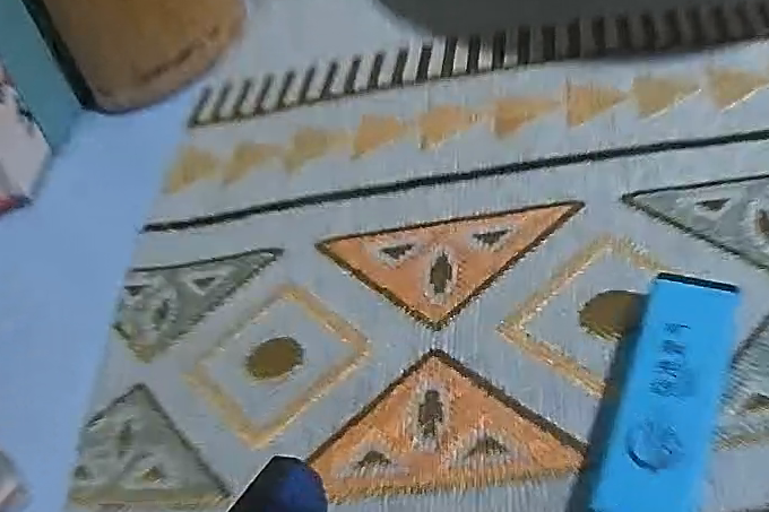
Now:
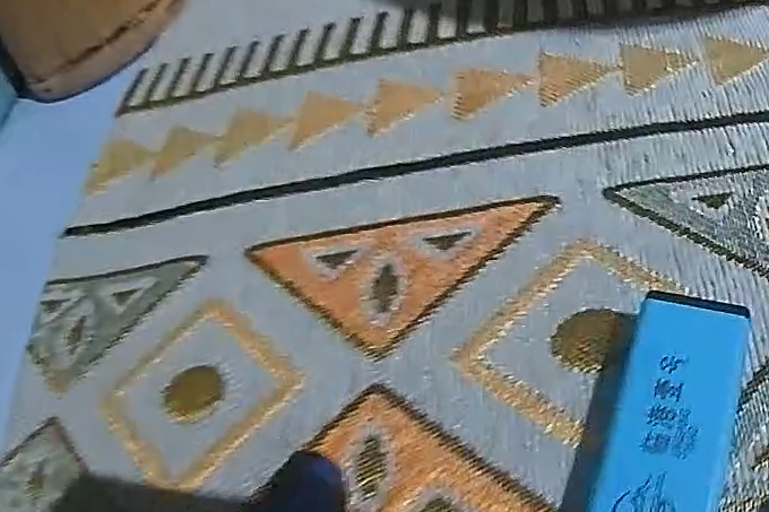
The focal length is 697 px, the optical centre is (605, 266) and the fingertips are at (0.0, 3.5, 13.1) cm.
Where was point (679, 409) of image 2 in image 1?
[681, 362]
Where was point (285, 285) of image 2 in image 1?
[353, 272]
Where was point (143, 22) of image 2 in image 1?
[205, 46]
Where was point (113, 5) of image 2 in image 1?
[180, 31]
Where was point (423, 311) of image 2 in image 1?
[473, 292]
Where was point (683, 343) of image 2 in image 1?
[684, 311]
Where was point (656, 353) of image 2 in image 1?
[662, 320]
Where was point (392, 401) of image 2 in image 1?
[448, 363]
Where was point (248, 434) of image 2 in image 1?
[323, 393]
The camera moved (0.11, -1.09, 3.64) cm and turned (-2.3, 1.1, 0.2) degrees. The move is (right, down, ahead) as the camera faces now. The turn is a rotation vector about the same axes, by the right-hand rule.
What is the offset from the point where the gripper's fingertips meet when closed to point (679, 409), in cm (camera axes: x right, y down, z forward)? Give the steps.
Match in image 1: (681, 362)
Lens distortion: small
Corrected for the turn = (681, 362) rotated by (2.3, -1.1, -0.2) degrees = (667, 333)
Disparity in y = 333 - 409 = -76 px
Pixels from centre = 333 - 266 = 67 px
Depth = (focal length * move down - pixels from centre * move ahead) / disparity = (697 * (-1.09) - 67 * 3.64) / (-76) = (-759.73 - 243.88) / (-76) = -1003.61 / (-76) = 13.2 cm
Right of the camera = (x - centre x) * depth / focal length = (679 - 605) * 13.2 / 697 = 1.4 cm
Down from the camera = (y - centre y) * depth / focal length = (409 - 266) * 13.2 / 697 = 2.7 cm
From the fingertips = (right, down, depth) - fingertips = (1.4, 2.7, 13.2) - (0.0, 3.5, 13.1) = (1.4, -0.8, 0.1) cm
Between the fingers? yes
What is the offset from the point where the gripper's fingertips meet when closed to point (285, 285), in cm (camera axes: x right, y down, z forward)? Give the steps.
Match in image 1: (353, 272)
Lens distortion: too large to triangulate
Estimated depth ≈ 16.6 cm
Right of the camera ≈ -8.2 cm
Down from the camera ≈ 0.5 cm
From the fingertips = (right, down, depth) - fingertips = (-8.2, 0.5, 16.6) - (0.0, 3.5, 13.1) = (-8.2, -3.0, 3.5) cm
Between the fingers? no
